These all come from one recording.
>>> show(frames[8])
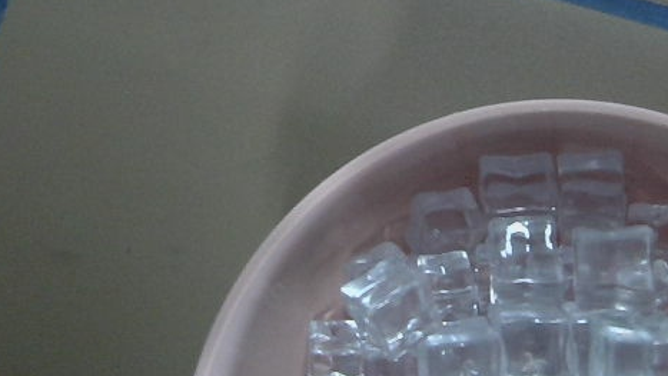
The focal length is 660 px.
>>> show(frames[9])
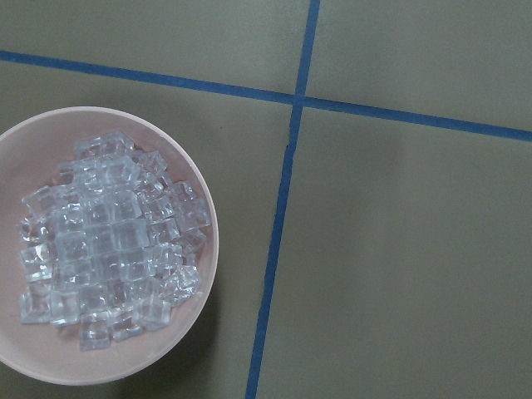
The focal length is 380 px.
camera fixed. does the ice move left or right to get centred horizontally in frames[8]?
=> Left
